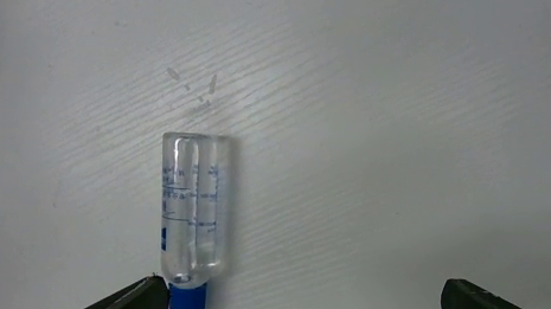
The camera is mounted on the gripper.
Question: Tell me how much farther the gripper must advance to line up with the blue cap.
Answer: 6.4 centimeters

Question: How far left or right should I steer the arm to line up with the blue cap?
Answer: 6.8 centimeters left

